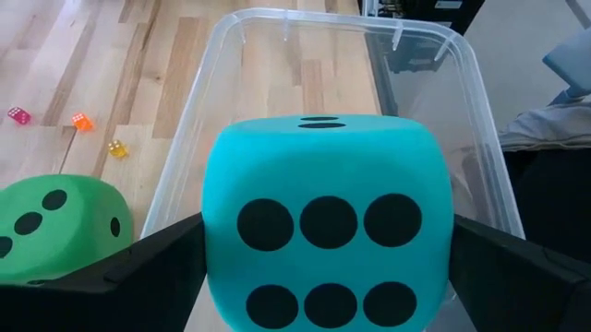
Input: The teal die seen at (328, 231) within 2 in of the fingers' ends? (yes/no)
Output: yes
